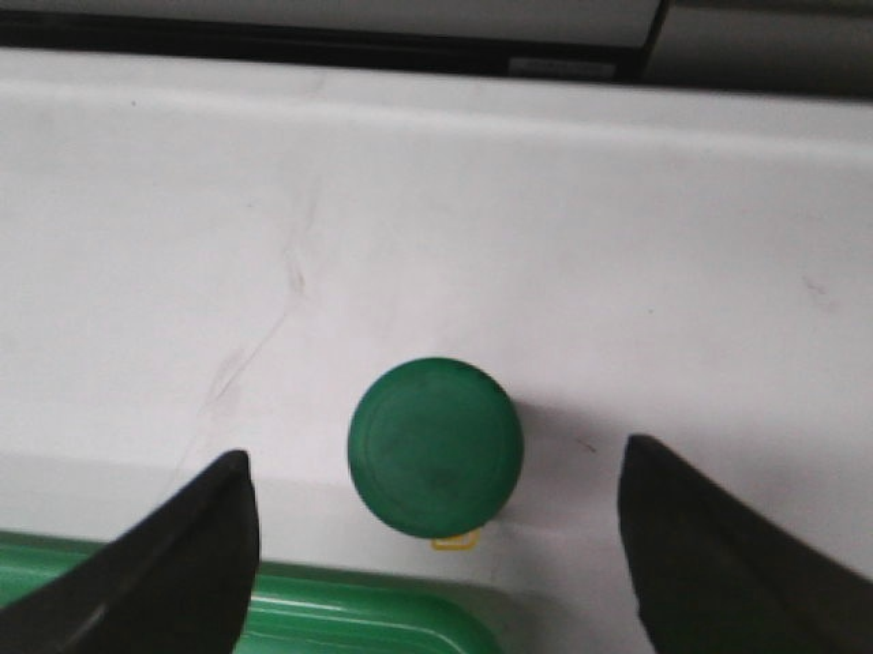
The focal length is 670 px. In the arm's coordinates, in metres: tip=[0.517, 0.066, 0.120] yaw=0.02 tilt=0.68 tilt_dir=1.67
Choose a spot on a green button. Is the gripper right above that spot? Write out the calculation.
Green button: at (434, 435)
Where the gripper would land: (457, 501)
Offset right in the image ≈ -0.004 m
Offset up in the image ≈ 0.013 m
Image right, in the arm's axes = (cos(yaw), sin(yaw)) = (cos(0.02), sin(0.02)) = (1.000, 0.020)
Image up, in the arm's axes = (-sin(yaw), cos(yaw)) = (-0.020, 1.000)
Move = offset right × image right + offset up × image up = -0.004 × (1.000, 0.020) + 0.013 × (-0.020, 1.000) = (-0.004, 0.013) m
Target = tip + move = (0.517, 0.066) + (-0.004, 0.013) = (0.513, 0.079) m
Distance to move = √((-0.004)² + 0.013²) = 0.014 m
Lined up (within 0.02 m)? 0.014 < 0.02, so yes
